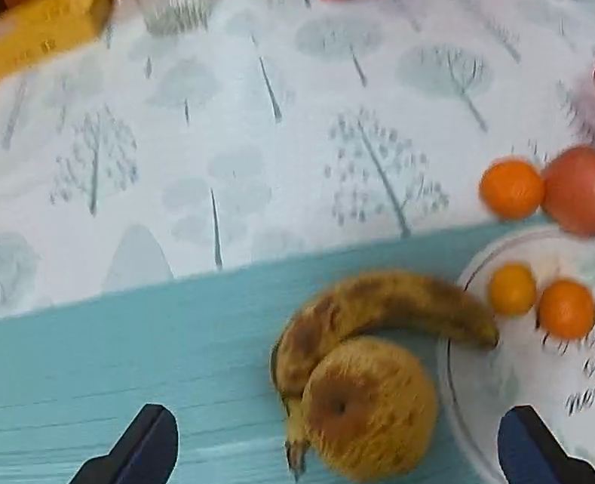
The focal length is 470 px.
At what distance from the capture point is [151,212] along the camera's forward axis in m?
0.337

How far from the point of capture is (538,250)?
29.4 cm

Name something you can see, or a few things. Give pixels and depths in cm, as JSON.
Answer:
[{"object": "yellow apple", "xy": [369, 408], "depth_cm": 19.6}]

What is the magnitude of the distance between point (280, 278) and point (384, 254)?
0.229 ft

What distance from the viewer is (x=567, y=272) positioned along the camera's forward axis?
283 mm

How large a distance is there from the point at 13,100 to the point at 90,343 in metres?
0.345

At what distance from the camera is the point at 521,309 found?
254mm

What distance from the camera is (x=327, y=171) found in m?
0.342

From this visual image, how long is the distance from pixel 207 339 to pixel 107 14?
1.524ft

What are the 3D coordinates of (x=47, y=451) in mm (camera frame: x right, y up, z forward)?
(-166, -131, 248)

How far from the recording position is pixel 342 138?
35.9cm

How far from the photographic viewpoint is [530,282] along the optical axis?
0.838 ft

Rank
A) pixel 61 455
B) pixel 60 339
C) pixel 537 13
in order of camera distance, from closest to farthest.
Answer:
pixel 61 455 → pixel 60 339 → pixel 537 13

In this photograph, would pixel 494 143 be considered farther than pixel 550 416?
Yes

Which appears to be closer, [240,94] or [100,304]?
[100,304]

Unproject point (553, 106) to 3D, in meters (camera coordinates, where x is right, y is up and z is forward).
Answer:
(0.232, 0.132, 0.370)

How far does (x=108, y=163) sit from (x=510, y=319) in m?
0.334

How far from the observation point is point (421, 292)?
25.4cm
